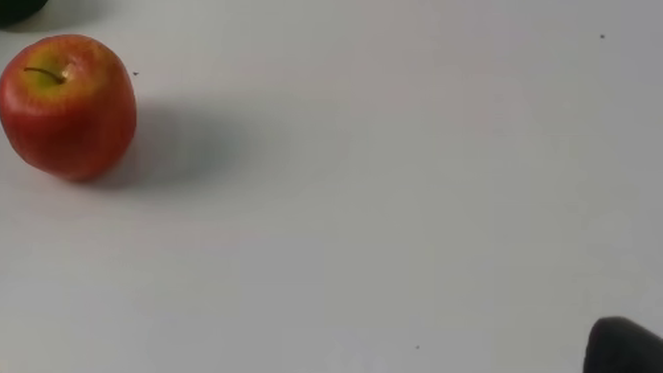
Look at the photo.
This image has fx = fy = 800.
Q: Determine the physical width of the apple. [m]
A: Approximately 0.075 m.
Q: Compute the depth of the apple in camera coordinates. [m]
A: Approximately 0.443 m.
